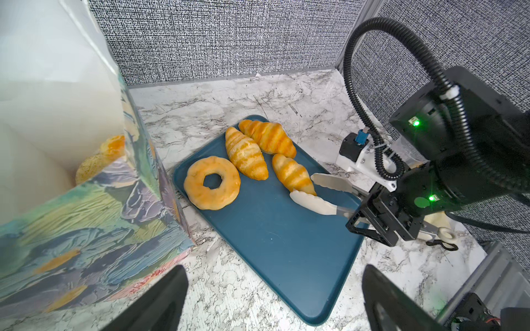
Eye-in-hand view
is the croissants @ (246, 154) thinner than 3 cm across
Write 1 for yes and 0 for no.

0

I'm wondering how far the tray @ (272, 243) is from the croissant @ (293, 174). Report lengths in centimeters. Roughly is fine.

They're about 13 cm apart.

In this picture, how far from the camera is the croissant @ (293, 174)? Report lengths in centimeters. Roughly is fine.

Somewhere near 39 cm.

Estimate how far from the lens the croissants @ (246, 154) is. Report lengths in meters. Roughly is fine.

Roughly 0.38 m.

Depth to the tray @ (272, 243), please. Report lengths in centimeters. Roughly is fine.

It's roughly 35 cm from the lens.

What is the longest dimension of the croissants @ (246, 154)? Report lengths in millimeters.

Probably 136 mm.

